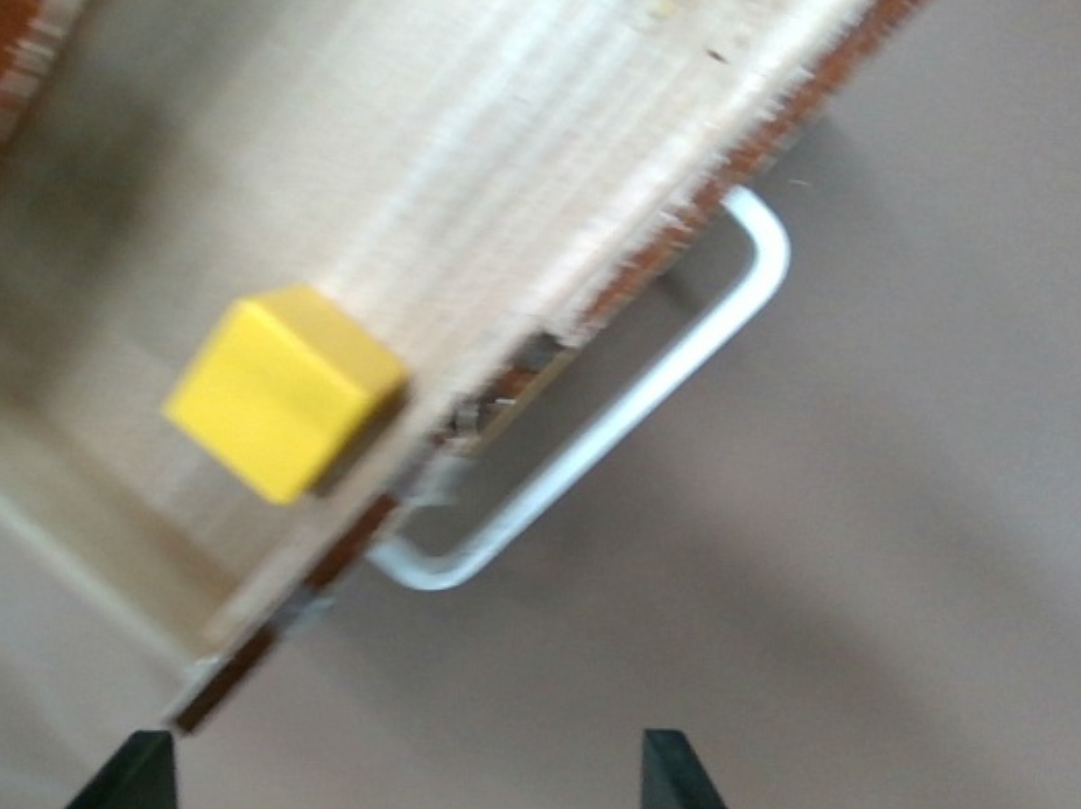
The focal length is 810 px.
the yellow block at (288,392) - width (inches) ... 2
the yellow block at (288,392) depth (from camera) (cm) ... 24
